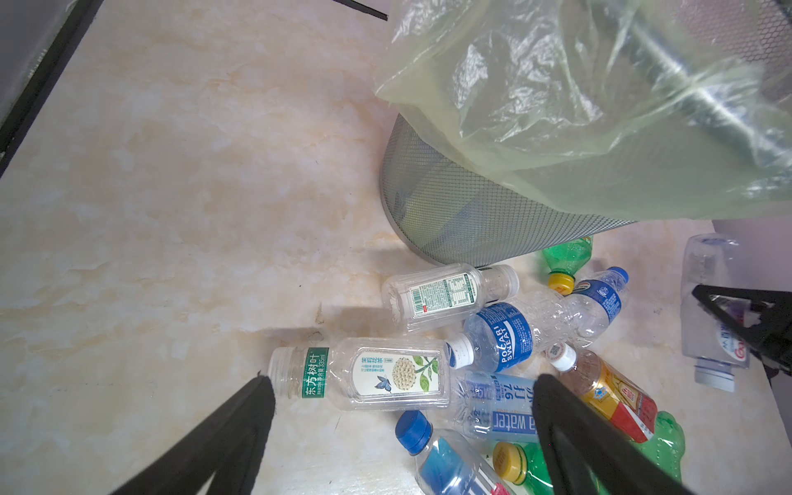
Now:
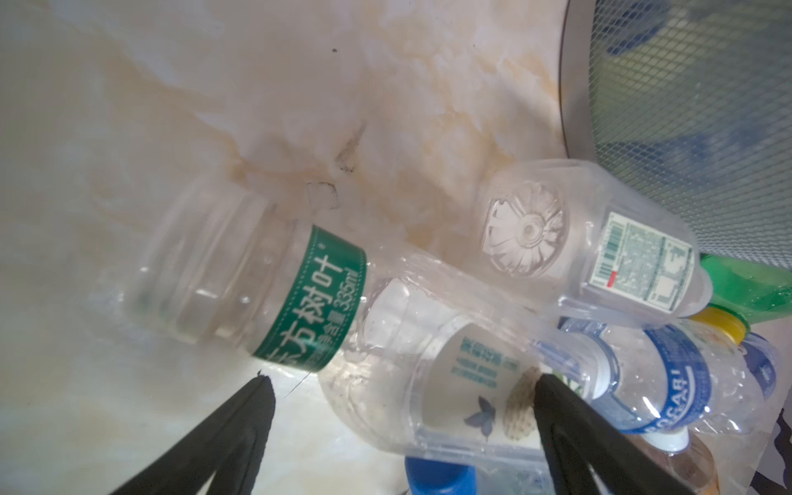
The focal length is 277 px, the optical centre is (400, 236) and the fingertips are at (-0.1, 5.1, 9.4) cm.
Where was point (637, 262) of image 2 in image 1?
[434, 296]
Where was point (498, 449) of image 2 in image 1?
[398, 396]
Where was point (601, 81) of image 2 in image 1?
[404, 228]
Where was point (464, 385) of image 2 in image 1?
[369, 374]
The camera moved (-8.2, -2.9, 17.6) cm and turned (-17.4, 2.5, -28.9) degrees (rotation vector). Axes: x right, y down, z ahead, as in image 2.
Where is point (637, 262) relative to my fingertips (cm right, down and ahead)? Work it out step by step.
In image 1: (434, 296)
Lens distortion: small
Without the rotation = (434, 296) rotated by (17.4, -2.5, 28.9) degrees = (410, 220)
Disparity in x = 410 - 637 = -227 px
Pixels from centre = 410 - 400 = 10 px
Depth = (focal length * move right - pixels from centre * move ahead) / disparity = (277 * (-8.2) - 10 * 17.6) / (-227) = (-2271.4 - 176) / (-227) = -2447.4 / (-227) = 10.8 cm
Right of the camera = (x - centre x) * depth / focal length = (637 - 400) * 10.8 / 277 = 9.2 cm
Down from the camera = (y - centre y) * depth / focal length = (262 - 236) * 10.8 / 277 = 1.0 cm
From the fingertips = (right, down, depth) - fingertips = (9.2, 1.0, 10.8) - (-0.1, 5.1, 9.4) = (9.3, -4.1, 1.4) cm
Is that point where the fingertips would close? no
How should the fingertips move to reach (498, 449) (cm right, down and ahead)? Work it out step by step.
In image 1: (398, 396)
Lens distortion: small
Without the rotation = (398, 396) rotated by (17.4, -2.5, 28.9) degrees = (337, 281)
Disparity in y = 281 - 449 = -168 px
Pixels from centre = 281 - 236 = 45 px
Depth = (focal length * move down - pixels from centre * move ahead) / disparity = (277 * (-2.9) - 45 * 17.6) / (-168) = (-803.3 - 792) / (-168) = -1595.3 / (-168) = 9.5 cm
Right of the camera ≈ 3.4 cm
Down from the camera ≈ 6.9 cm
From the fingertips = (right, down, depth) - fingertips = (3.4, 6.9, 9.5) - (-0.1, 5.1, 9.4) = (3.5, 1.8, 0.1) cm
Is that point where the fingertips would close? maybe
